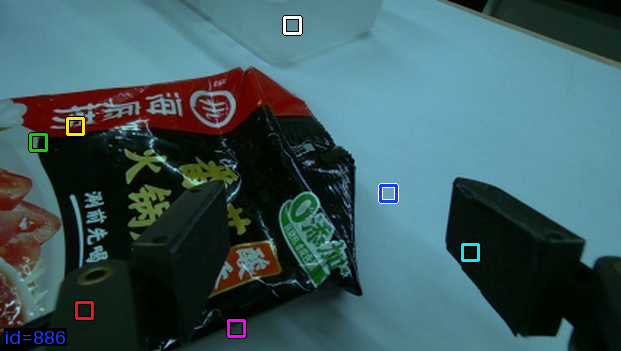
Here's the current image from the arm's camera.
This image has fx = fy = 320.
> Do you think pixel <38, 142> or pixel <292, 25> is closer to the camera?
pixel <38, 142>
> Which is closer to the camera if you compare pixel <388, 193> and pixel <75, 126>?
pixel <75, 126>
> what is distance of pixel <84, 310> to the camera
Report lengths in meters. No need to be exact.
0.05
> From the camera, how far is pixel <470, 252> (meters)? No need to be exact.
0.09
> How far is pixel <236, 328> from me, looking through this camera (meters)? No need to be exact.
0.12
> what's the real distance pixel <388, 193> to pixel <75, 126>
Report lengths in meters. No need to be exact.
0.16
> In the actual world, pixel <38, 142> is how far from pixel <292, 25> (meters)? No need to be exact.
0.17
